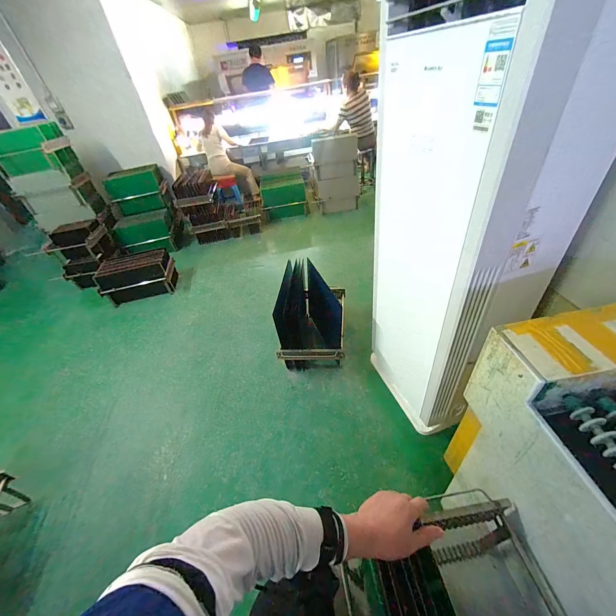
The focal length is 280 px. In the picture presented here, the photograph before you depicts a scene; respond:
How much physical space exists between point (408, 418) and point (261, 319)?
1.297 m

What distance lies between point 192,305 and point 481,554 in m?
2.481

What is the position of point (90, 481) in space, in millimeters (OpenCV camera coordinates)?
(-1190, 949, 1555)

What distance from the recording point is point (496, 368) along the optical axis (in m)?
0.614

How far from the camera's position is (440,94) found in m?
0.739

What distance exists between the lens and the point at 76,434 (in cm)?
179.8

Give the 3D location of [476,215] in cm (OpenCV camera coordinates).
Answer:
(44.2, -24.3, 74.5)

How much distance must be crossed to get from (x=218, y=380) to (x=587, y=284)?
193.7cm

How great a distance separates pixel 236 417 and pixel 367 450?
0.784 metres

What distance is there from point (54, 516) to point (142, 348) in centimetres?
111.8

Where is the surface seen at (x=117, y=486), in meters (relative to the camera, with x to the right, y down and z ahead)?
(-1.024, 0.962, 1.529)

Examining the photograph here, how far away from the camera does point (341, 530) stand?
42.6 centimetres

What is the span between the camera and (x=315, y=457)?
58.50 inches

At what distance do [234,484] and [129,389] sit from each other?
1.116 metres

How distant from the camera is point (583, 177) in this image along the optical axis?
72.5cm

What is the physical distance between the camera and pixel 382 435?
1547 millimetres

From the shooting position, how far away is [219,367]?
2022 millimetres

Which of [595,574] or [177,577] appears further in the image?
[595,574]

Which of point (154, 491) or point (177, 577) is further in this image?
point (154, 491)

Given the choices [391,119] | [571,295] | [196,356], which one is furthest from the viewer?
[196,356]

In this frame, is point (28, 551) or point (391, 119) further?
point (28, 551)

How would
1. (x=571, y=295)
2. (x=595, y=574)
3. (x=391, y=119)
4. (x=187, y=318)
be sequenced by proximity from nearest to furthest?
(x=595, y=574) → (x=391, y=119) → (x=571, y=295) → (x=187, y=318)

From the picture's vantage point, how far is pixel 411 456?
1.473 meters
